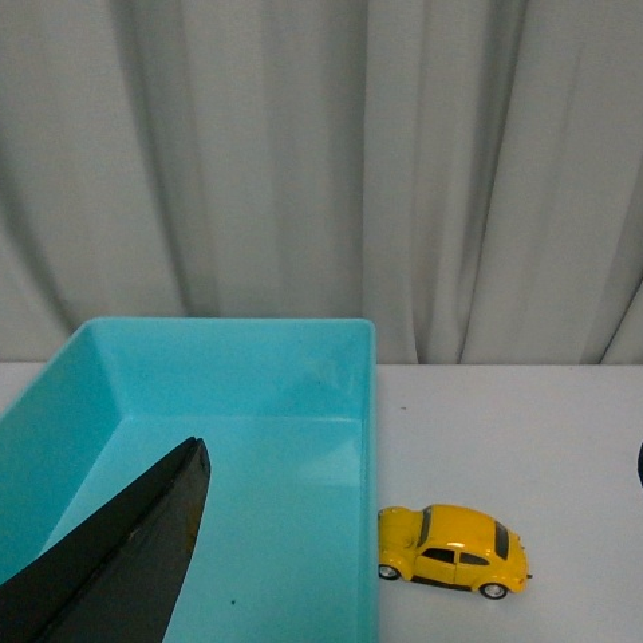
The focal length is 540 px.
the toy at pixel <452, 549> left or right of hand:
right
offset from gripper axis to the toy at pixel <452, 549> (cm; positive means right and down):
4.5, 22.3
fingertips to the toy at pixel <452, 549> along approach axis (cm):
14.7
